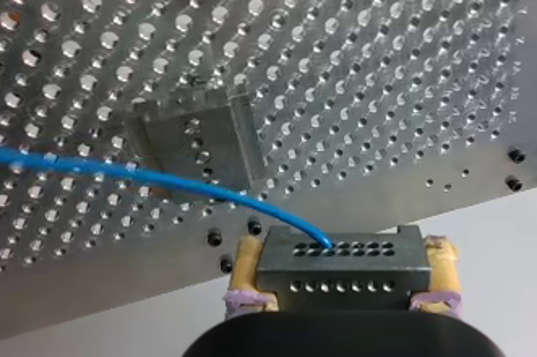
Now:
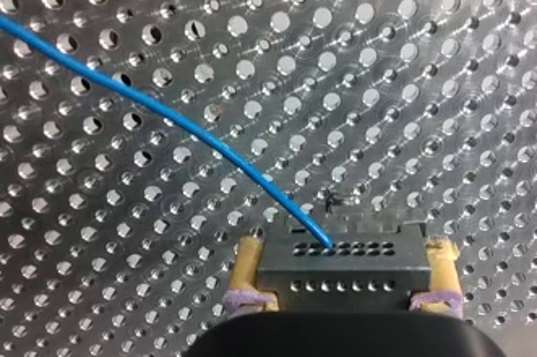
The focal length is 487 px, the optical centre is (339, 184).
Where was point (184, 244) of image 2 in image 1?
[61, 144]
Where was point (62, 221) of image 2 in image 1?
out of view
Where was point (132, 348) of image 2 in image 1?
[41, 244]
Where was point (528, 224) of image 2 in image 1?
[378, 80]
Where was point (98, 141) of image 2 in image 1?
out of view
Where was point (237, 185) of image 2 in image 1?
[98, 81]
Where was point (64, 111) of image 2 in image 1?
out of view
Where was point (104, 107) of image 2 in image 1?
out of view
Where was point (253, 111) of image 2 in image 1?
[93, 4]
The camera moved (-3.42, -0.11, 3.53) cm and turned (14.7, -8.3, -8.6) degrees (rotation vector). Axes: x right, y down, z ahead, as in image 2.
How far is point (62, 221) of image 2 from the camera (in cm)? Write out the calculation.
Same point in image 1: out of view, so can't triangulate
Depth by eye ≈ 26.9 cm
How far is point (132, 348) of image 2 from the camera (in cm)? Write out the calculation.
Same point in image 1: (41, 244)
Lens distortion: small
With the camera's turn undone = (41, 244) rotated by (-14.7, 8.3, 8.6) degrees = (104, 327)
Parallax in x = 104 − 132 = -28 px
Pixels from centre = 104 − 339 = -235 px
Depth = (focal length × move right − pixels from centre × move ahead) ÷ parallax = (487 × (-3.42) − (-235) × 3.53) ÷ (-28) = (-1665.54 − (-829.55)) ÷ (-28) = -835.99 ÷ (-28) = 29.9 cm
